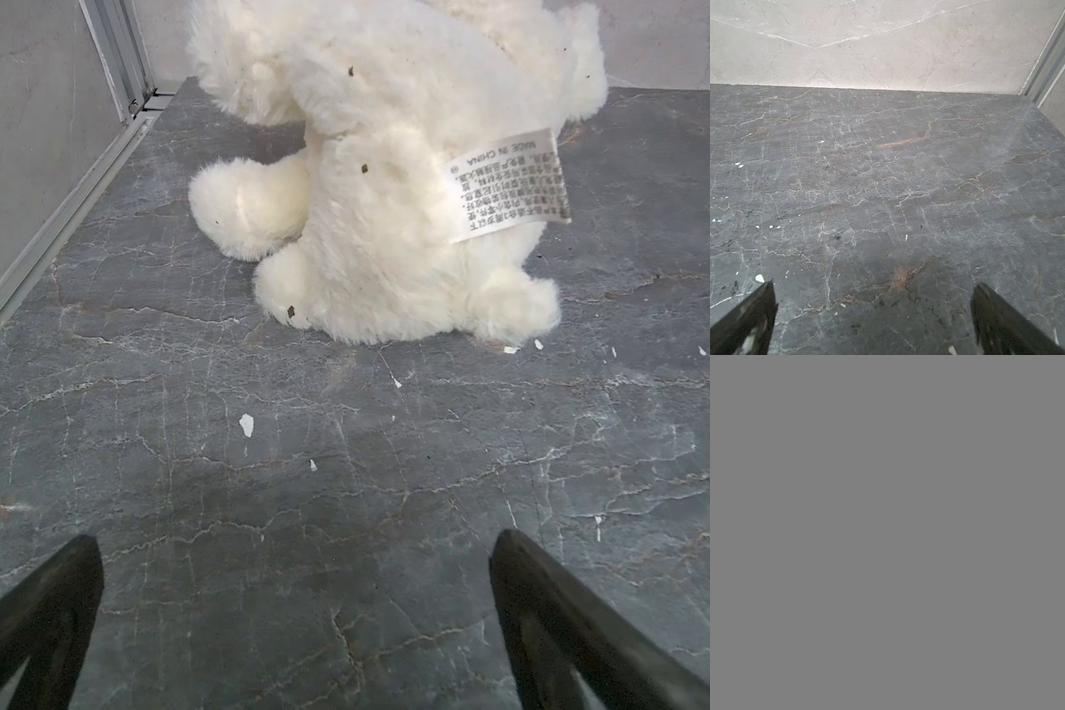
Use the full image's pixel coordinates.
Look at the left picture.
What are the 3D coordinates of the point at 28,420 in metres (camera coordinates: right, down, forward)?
(-0.152, 0.029, 0.165)

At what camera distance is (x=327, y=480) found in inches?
6.44

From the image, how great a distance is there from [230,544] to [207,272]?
13.9cm

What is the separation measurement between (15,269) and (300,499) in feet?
0.957

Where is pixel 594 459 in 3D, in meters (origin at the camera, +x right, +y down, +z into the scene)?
(0.094, 0.039, 0.179)

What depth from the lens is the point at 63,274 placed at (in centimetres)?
21.3

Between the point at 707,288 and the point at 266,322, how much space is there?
0.760 ft

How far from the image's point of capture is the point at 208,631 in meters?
0.132

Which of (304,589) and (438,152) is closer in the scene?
(438,152)

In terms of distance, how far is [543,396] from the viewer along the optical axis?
19.3 cm

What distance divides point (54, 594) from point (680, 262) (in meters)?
0.307

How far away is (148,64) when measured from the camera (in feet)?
1.232

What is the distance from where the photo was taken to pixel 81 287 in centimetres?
20.9

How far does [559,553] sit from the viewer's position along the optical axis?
158 millimetres

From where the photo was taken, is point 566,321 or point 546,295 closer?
point 546,295

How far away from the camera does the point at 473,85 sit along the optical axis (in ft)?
0.410

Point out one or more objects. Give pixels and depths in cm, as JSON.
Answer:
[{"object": "white plush bear", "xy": [393, 184], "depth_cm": 12.7}]

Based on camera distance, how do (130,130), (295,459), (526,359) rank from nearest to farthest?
(295,459) < (526,359) < (130,130)
